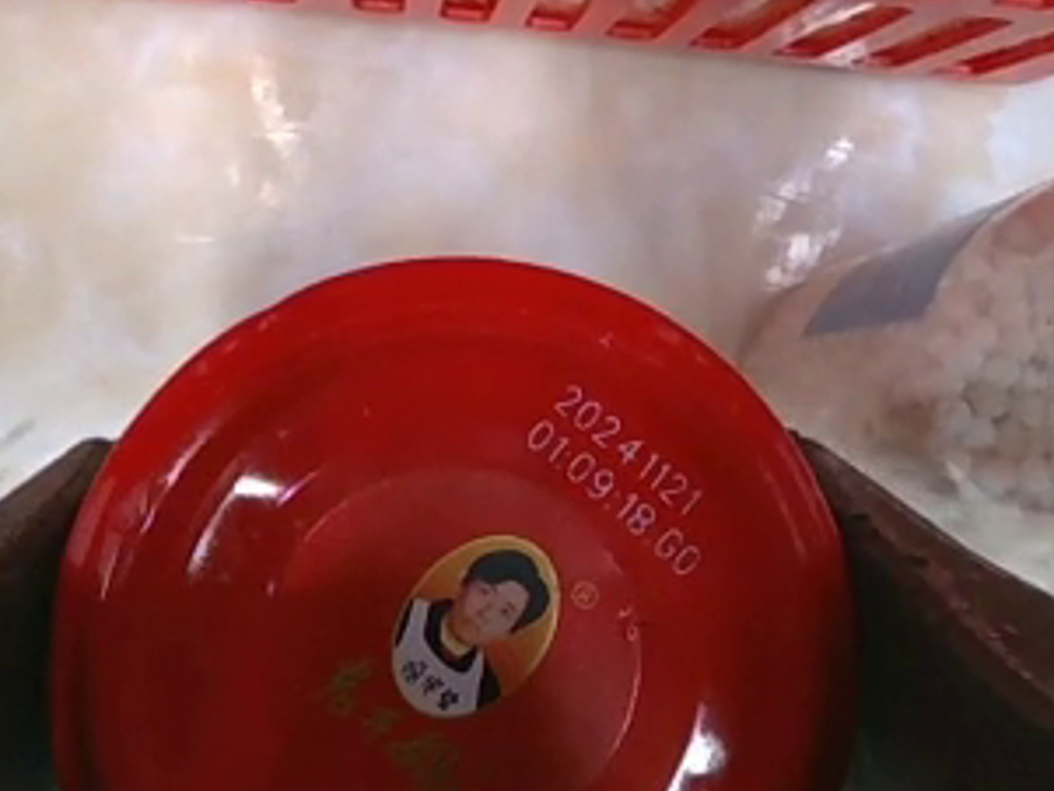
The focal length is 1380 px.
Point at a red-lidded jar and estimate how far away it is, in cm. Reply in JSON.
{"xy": [449, 694], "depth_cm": 10.5}
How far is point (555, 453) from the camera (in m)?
0.107
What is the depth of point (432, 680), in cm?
10.5
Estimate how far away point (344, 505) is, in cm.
10.5
